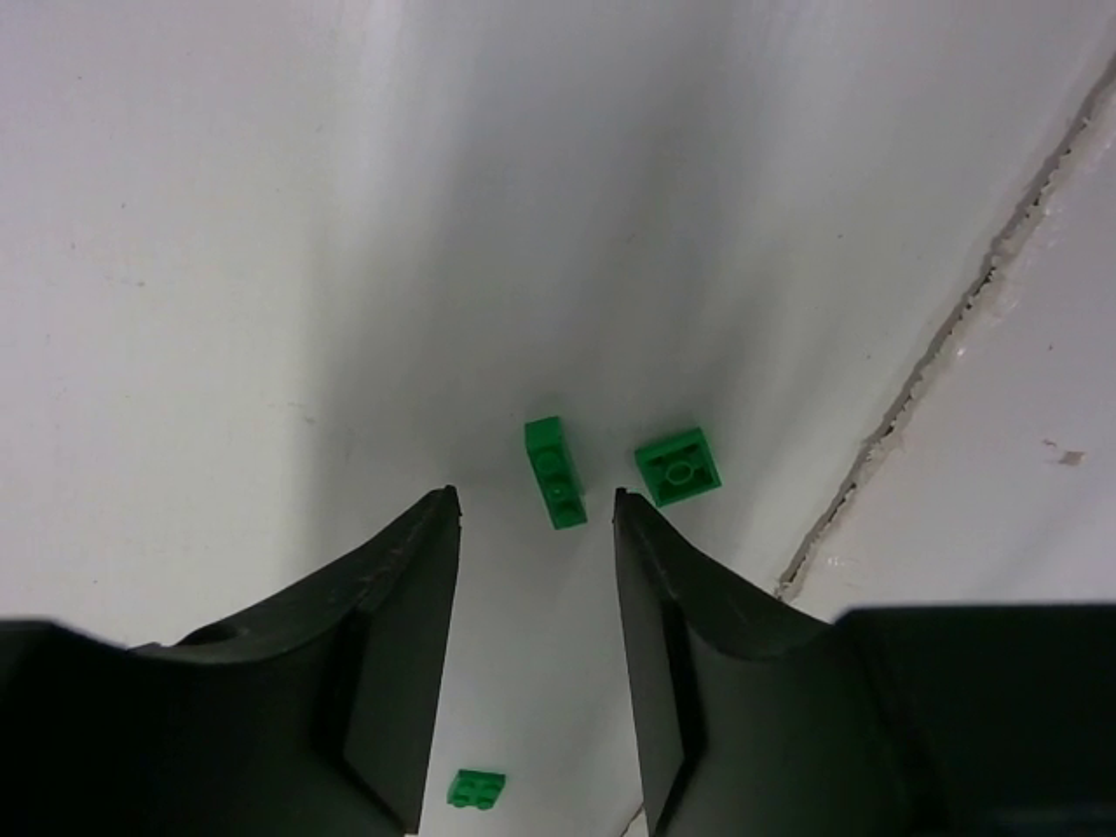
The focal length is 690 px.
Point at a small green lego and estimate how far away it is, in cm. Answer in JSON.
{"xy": [675, 466], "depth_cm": 15.5}
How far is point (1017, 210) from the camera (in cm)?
12.8
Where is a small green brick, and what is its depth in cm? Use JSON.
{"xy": [475, 789], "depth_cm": 22.3}
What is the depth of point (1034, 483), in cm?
15.9
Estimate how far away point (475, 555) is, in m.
0.168
